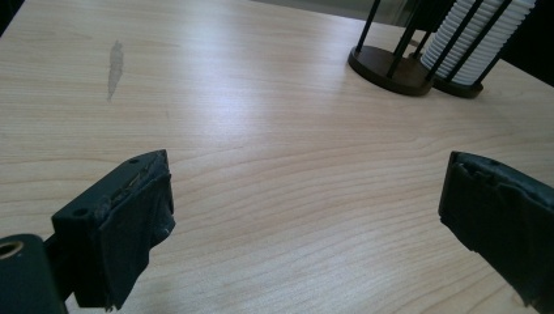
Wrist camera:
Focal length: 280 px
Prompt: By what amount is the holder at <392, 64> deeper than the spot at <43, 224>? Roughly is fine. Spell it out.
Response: twenty centimetres

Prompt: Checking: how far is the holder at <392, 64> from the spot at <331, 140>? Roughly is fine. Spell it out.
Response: seventeen centimetres

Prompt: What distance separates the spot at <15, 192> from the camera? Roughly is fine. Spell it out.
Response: thirteen centimetres

